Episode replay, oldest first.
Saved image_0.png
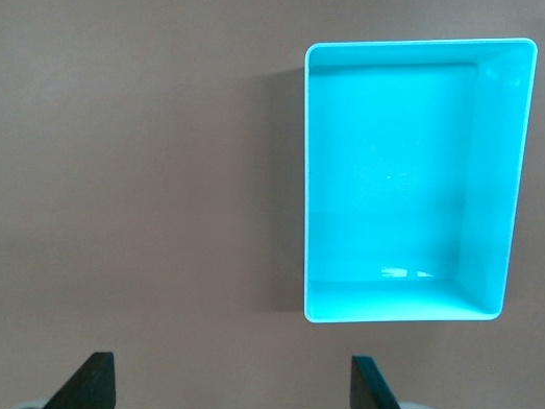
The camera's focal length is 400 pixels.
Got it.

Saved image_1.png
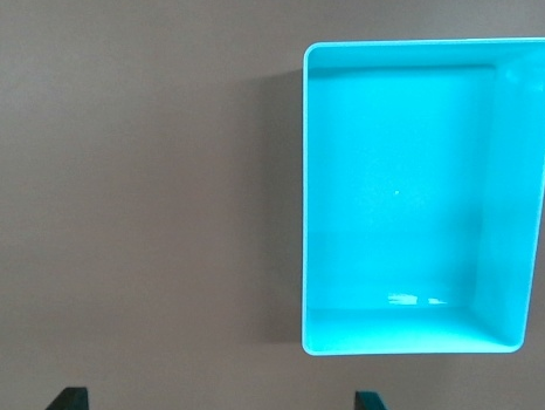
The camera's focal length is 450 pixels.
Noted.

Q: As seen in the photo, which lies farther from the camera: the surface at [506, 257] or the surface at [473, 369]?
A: The surface at [473, 369].
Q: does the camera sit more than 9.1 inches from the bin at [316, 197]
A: Yes.
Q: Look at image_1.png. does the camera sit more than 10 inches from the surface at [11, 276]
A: Yes.
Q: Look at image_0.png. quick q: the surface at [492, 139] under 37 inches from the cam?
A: Yes.
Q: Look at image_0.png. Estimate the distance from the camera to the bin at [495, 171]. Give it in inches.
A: 19.6 inches.
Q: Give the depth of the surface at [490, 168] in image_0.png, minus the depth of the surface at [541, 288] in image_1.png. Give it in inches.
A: -3.3 inches.
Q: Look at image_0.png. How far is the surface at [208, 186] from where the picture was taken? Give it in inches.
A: 22.1 inches.
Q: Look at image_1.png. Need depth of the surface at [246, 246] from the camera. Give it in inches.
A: 22.6 inches.
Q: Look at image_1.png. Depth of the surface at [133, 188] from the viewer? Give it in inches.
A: 21.9 inches.
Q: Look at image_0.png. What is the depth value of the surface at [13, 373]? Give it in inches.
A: 24.6 inches.
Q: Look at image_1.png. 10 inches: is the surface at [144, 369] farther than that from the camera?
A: Yes.
